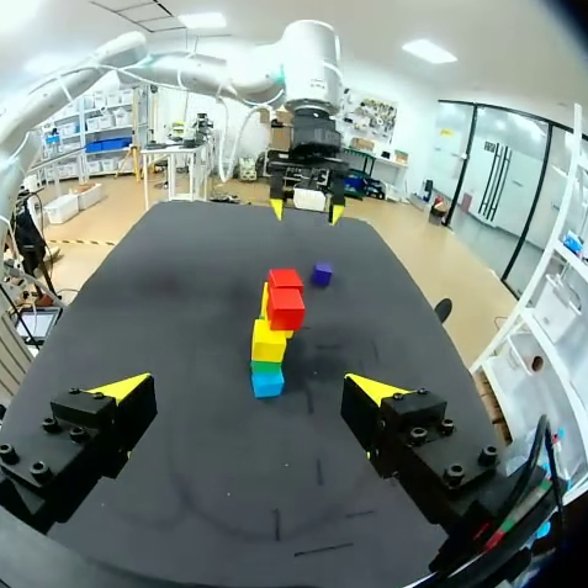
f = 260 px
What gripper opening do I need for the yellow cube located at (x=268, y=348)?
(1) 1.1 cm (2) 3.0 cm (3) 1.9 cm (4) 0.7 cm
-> (2) 3.0 cm
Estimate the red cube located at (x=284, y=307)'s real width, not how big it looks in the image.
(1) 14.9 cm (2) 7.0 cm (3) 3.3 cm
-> (3) 3.3 cm
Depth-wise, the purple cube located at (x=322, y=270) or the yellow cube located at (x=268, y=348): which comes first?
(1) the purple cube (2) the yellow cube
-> (2) the yellow cube
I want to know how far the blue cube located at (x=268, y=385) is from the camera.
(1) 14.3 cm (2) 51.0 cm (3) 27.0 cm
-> (3) 27.0 cm
